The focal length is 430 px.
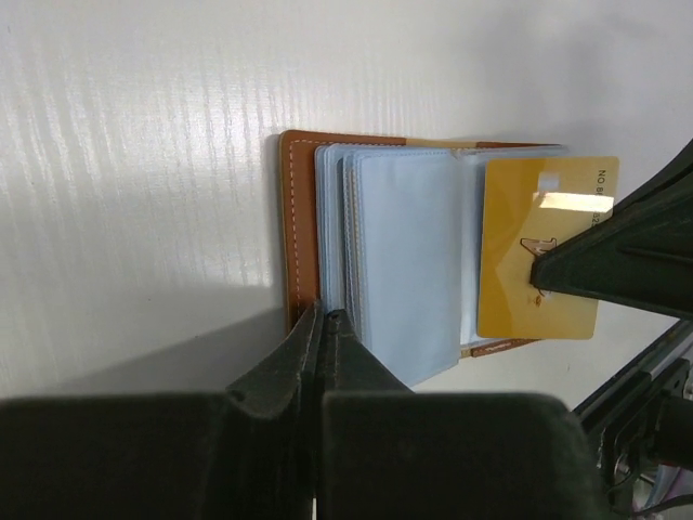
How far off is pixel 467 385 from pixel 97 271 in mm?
182

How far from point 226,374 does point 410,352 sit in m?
0.073

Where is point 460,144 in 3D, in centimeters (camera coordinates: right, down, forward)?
(5.2, -5.6, 19.7)

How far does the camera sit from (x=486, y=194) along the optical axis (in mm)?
185

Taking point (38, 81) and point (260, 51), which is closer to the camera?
point (38, 81)

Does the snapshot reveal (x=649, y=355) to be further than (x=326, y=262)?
Yes

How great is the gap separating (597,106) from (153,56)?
288 millimetres

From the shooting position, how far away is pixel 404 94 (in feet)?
0.581

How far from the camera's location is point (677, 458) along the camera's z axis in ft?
1.232

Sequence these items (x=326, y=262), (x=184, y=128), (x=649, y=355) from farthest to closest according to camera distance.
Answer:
(x=649, y=355)
(x=326, y=262)
(x=184, y=128)

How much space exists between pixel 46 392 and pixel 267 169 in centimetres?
9.0

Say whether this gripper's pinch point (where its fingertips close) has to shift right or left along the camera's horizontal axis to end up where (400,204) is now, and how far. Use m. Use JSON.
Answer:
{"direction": "right", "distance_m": 0.025}

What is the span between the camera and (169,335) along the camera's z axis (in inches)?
5.03

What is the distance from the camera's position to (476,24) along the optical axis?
0.664ft

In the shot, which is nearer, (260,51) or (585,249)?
(260,51)

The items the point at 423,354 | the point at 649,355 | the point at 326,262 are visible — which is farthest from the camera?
the point at 649,355

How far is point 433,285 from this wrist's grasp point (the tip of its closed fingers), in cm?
5.0

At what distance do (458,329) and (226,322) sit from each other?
0.338ft

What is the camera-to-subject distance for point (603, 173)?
0.180 m

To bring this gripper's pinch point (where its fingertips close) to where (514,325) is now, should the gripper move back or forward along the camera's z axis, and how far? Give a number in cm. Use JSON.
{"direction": "forward", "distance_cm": 5.1}

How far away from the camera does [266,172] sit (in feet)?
0.467

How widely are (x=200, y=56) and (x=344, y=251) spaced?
0.076m

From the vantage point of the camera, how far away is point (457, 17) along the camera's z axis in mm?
193

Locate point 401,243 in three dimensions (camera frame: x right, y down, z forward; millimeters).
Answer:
(20, -8, 162)

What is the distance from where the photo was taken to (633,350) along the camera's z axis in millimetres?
381

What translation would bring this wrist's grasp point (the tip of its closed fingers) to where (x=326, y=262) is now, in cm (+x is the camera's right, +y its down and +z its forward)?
(-0.2, -2.0, 0.1)

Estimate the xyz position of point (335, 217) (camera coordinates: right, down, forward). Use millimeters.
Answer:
(-5, -17, 149)
